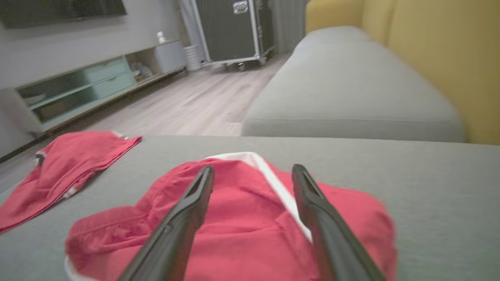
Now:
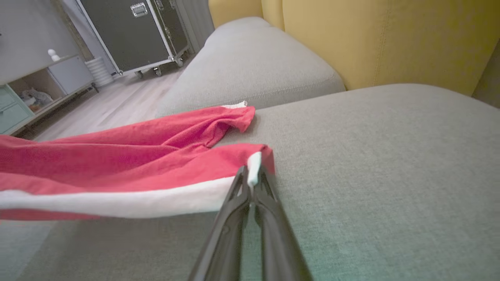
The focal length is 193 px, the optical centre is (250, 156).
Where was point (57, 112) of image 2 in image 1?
[152, 86]
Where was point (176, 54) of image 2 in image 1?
[262, 52]
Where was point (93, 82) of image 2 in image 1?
[185, 66]
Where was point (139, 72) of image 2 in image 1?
[224, 64]
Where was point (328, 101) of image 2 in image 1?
[456, 155]
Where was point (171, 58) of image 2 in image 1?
[256, 56]
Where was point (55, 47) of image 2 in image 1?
[163, 31]
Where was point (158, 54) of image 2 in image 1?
[246, 51]
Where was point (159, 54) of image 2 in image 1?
[247, 50]
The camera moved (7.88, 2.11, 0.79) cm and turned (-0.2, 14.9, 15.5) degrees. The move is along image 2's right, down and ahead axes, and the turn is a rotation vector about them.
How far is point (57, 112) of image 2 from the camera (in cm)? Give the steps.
Same point in image 1: (152, 86)
Lens distortion: too large to triangulate
Depth ≈ 222.5 cm
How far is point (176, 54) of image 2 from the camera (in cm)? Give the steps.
Same point in image 1: (262, 52)
Lens distortion: small
With the camera's turn undone = (262, 52) rotated by (0.2, -14.9, -15.5) degrees = (182, 55)
Parallax in x = 182 - 176 = 6 px, too small to triangulate
Depth ≈ 235.5 cm
